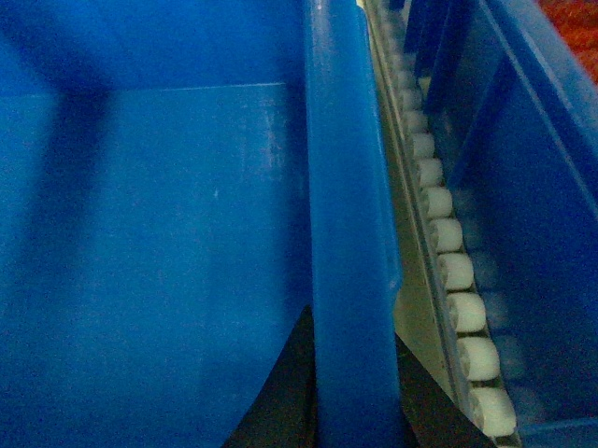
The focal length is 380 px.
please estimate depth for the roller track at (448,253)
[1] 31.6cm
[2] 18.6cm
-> 1
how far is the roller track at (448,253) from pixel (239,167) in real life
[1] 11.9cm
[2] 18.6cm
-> 2
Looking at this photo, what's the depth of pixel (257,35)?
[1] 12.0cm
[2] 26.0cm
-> 2
